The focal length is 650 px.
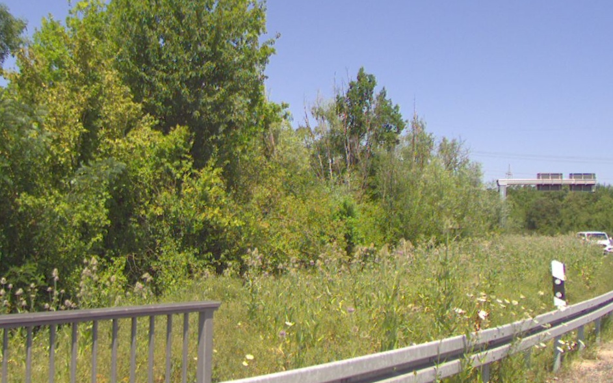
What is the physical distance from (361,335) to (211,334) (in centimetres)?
195

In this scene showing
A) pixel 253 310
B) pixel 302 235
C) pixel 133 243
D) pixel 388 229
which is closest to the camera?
pixel 253 310

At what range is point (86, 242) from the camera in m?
13.2

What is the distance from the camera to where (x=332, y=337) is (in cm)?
884

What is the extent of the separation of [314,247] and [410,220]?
10788mm

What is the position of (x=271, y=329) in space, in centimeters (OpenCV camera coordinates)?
(-47, 176, 855)

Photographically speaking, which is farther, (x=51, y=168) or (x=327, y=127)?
(x=327, y=127)

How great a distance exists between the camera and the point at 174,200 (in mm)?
14847

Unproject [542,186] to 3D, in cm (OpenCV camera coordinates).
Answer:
(2689, -42, 8249)

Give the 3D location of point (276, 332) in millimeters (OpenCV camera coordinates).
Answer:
(-391, 1745, 8312)

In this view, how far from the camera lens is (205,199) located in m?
15.1

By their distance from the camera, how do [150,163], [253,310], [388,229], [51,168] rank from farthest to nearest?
[388,229] → [150,163] → [51,168] → [253,310]

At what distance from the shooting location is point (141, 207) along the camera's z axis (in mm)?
15877

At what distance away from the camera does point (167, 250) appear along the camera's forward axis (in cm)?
1462

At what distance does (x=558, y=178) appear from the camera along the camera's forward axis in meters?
81.3

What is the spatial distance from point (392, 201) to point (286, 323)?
77.2 feet

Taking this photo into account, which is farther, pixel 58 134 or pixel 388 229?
pixel 388 229

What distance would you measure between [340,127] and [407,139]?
5566 mm

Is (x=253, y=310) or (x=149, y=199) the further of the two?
(x=149, y=199)

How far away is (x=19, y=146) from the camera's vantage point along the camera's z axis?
10460 mm

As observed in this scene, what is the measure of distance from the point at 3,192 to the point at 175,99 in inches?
284

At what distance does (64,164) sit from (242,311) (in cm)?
537

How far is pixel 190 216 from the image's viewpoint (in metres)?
14.8
